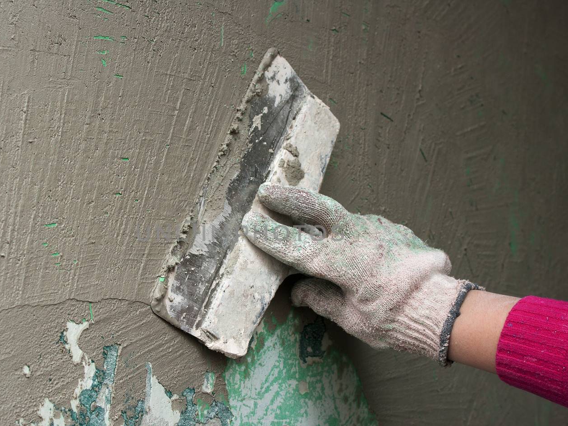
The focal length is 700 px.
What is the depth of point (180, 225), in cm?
54.2
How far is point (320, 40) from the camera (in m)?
0.636
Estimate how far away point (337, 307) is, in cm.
56.6
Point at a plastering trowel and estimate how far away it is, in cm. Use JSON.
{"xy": [213, 228], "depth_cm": 54.2}
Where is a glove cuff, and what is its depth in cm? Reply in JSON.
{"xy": [430, 316], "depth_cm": 54.0}
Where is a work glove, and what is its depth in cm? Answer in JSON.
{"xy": [361, 272], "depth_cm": 53.8}
